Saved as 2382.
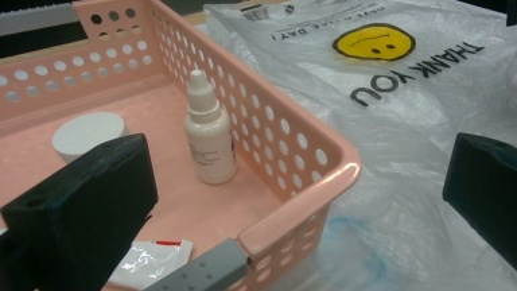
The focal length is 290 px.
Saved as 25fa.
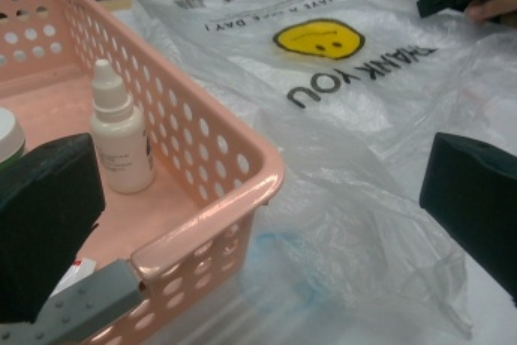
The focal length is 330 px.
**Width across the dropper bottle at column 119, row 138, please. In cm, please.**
3.0

